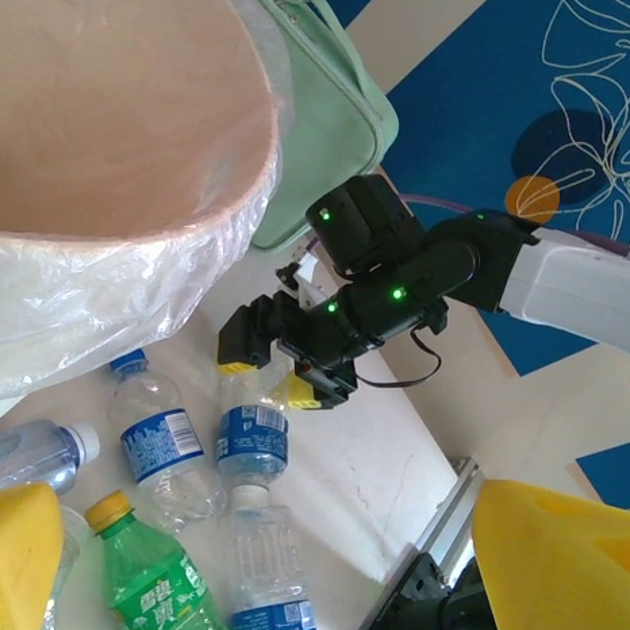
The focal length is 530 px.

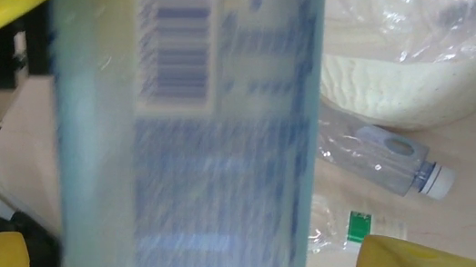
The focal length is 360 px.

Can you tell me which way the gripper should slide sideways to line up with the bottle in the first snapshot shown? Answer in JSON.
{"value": "left"}
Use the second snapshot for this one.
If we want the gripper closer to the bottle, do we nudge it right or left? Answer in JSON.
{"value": "right"}
